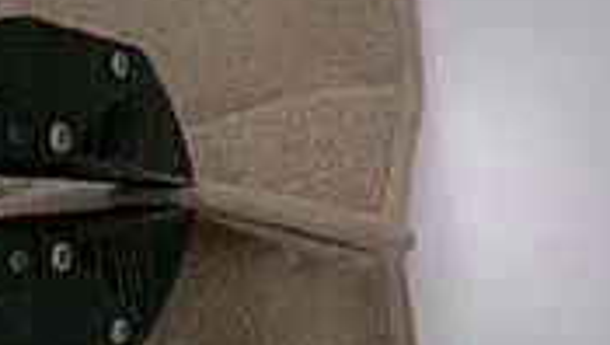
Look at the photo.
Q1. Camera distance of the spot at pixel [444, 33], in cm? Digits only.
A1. 39.9

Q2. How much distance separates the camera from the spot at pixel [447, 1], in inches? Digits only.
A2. 16.4

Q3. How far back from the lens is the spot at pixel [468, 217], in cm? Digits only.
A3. 32.3

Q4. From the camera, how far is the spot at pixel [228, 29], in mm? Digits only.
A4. 322

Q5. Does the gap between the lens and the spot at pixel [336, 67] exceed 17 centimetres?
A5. Yep

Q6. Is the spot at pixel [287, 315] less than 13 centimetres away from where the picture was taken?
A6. Nope

